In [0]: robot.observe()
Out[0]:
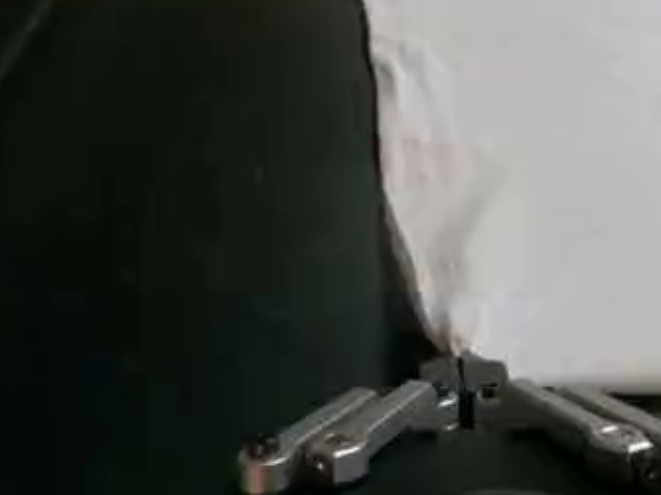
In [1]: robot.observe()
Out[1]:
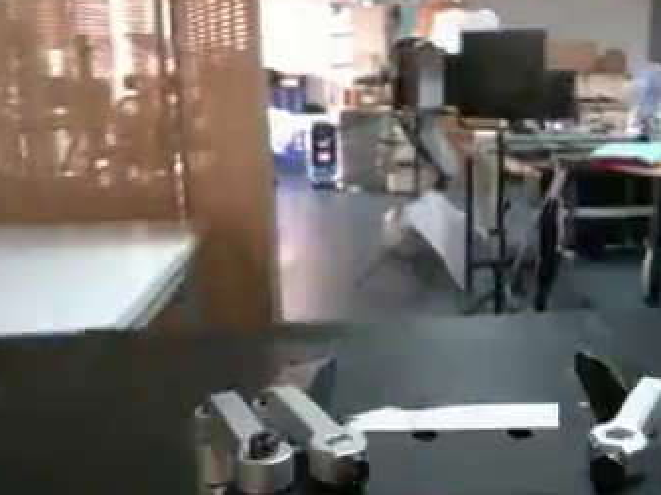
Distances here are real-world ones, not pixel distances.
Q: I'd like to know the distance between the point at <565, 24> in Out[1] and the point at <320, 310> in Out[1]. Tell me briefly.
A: Approximately 484.7 centimeters.
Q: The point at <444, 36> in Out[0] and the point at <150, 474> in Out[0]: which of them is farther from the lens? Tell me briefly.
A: The more distant is the point at <444, 36> in Out[0].
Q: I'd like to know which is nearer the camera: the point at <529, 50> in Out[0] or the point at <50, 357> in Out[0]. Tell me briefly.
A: The point at <50, 357> in Out[0] is in front.
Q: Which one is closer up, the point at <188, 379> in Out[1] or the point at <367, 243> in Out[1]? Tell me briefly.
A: The point at <188, 379> in Out[1] is nearer the lens.
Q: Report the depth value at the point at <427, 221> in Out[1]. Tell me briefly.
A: The point at <427, 221> in Out[1] sits about 373.3 centimeters away.
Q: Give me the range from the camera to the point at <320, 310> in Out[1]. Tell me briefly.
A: Its depth is about 340.8 centimeters.
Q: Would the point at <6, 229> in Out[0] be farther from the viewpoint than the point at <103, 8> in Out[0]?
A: No
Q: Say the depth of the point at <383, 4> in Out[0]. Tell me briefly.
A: The depth is 45.2 centimeters.
